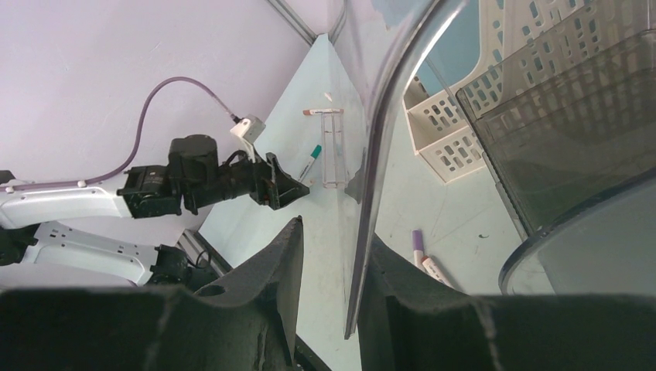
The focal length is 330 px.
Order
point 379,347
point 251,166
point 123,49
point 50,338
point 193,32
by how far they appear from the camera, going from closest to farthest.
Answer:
point 50,338 → point 379,347 → point 251,166 → point 123,49 → point 193,32

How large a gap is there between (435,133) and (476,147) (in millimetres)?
82

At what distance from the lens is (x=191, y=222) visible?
101.5cm

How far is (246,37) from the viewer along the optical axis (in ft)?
3.247

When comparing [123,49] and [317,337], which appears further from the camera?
[123,49]

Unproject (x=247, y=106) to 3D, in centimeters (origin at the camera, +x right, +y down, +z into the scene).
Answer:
(-25.9, -24.8, 104.1)

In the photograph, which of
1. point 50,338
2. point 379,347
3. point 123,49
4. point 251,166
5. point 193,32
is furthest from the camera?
point 193,32

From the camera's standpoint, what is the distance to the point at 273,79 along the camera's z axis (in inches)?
42.18

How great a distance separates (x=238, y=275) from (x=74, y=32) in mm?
949

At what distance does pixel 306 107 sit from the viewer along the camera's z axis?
2.863 feet

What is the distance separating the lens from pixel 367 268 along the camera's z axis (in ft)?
0.310

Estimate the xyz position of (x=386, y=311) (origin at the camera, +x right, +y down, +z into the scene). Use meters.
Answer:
(0.010, 0.023, 0.062)

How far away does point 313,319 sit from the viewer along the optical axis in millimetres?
527

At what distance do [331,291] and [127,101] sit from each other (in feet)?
2.350

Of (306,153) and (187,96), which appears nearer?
(306,153)

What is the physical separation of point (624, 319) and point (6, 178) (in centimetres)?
71.4

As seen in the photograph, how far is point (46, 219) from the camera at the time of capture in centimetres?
50.9

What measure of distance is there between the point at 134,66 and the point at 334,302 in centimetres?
76.8

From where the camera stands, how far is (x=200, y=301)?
40mm

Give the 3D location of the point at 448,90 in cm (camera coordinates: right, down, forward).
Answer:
(16.0, -13.0, 45.3)

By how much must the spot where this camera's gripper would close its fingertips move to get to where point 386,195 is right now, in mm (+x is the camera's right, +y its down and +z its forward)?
(93, 0, 399)

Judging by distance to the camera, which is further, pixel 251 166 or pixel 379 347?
pixel 251 166

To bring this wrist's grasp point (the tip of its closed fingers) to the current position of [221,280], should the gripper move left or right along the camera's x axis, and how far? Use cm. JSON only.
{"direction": "left", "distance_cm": 2.5}

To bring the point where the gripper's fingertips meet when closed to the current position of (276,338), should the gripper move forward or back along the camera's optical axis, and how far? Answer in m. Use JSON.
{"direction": "back", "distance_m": 0.077}

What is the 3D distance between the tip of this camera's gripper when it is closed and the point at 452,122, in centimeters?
40.1

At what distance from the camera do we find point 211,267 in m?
0.786

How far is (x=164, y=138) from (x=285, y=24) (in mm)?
516
